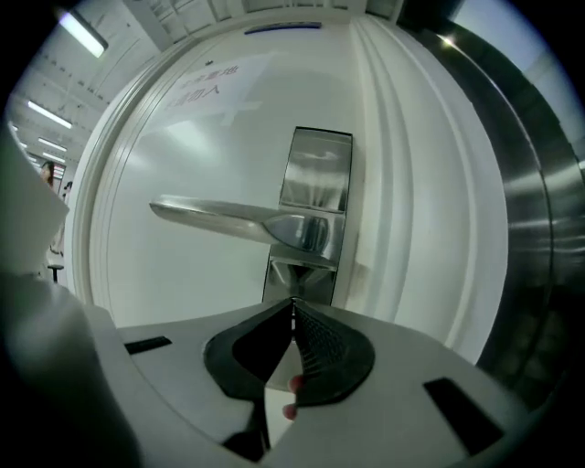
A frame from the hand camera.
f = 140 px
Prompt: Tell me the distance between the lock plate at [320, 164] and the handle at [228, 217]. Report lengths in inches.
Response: 4.3

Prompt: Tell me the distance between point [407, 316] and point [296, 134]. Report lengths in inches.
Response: 8.6

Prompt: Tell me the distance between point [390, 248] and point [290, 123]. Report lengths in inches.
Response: 7.1

